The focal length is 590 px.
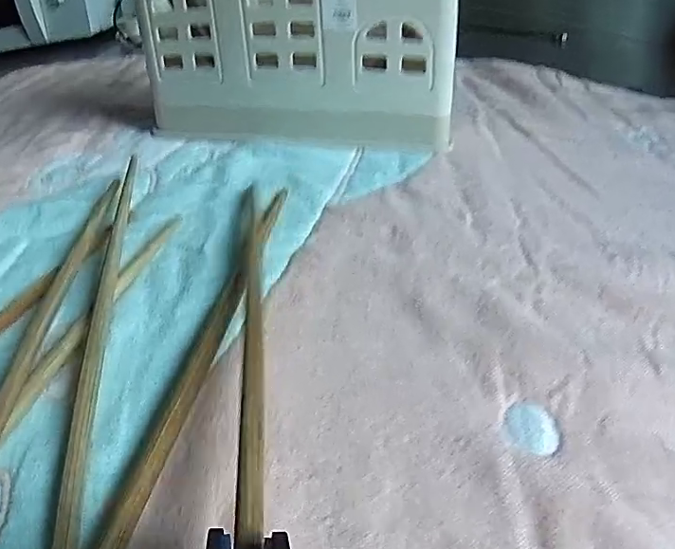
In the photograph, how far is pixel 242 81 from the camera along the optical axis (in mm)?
341

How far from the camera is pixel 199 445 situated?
0.168 meters

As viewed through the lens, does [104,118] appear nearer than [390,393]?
No

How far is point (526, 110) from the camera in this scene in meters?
0.431

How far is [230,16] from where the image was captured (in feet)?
1.038

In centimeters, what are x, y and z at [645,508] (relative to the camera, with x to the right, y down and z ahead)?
(9.8, 6.5, 15.2)

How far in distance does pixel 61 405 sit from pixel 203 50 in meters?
0.240

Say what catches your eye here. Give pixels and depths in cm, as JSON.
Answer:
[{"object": "holder", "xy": [298, 31], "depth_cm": 31.6}, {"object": "towel", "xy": [620, 375], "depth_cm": 19.8}]

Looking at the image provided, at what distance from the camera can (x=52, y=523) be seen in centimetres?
14.2

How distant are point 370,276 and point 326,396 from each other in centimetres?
6.8

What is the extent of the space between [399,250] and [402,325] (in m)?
0.050

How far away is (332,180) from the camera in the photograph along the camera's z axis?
311 millimetres

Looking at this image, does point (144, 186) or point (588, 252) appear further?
point (144, 186)

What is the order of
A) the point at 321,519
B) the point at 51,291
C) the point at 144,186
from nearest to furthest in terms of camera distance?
the point at 321,519, the point at 51,291, the point at 144,186

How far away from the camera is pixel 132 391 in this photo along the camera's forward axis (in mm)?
186

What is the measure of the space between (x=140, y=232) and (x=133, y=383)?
102 mm

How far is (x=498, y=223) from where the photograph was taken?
0.279 meters

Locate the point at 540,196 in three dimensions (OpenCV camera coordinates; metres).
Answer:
(0.112, -0.046, 0.308)
